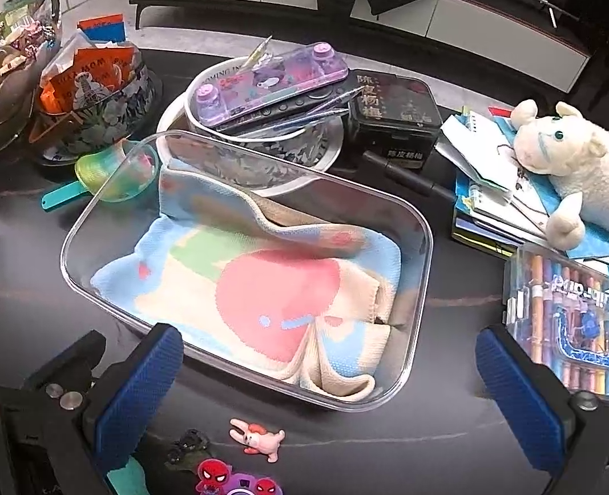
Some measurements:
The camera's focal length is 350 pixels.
What's the camera-distance offset of the plush lamb at [597, 175] beyond the small black toy at [189, 446]? In inches, please.
=> 3.0
What's the camera-distance offset of the black tin at [394, 112] beyond the crayon case at [577, 324]? In inches, please.
=> 3.1
What's the camera-distance offset of the folded pastel cloth at [254, 284] beyond the spot at [163, 418]? In inches, please.
=> 2.2
How far away does the spot at [525, 29] sit from the point where this was shot? In inches, please.
=> 34.7
i need the depth for the spot at [165, 268]
In inches, please.
=> 11.5
need distance the plush lamb at [597, 175] to the black tin at [394, 112]
In inches, please.
=> 9.7
